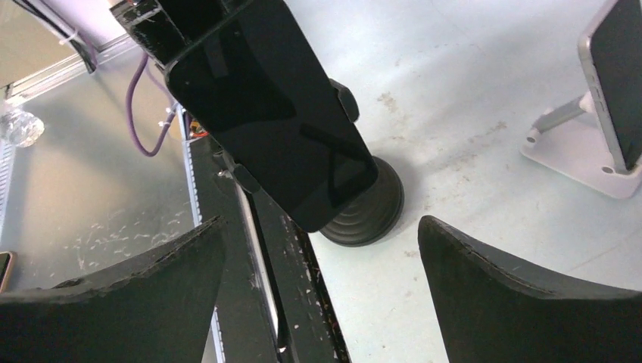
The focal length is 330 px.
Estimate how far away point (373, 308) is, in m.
0.34
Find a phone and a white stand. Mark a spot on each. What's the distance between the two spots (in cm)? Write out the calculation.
Phone: pixel (248, 81), depth ~ 16.7 cm
White stand: pixel (565, 145), depth ~ 35.2 cm
Gap across the image ~ 30.2 cm
Depth gap = 35.2 - 16.7 = 18.5 cm
Straight-line distance = sqrt(gap across the image**2 + depth gap**2) = sqrt(30.2**2 + 18.5**2) = 35.4 cm
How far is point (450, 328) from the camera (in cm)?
11.0
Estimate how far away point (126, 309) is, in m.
0.07
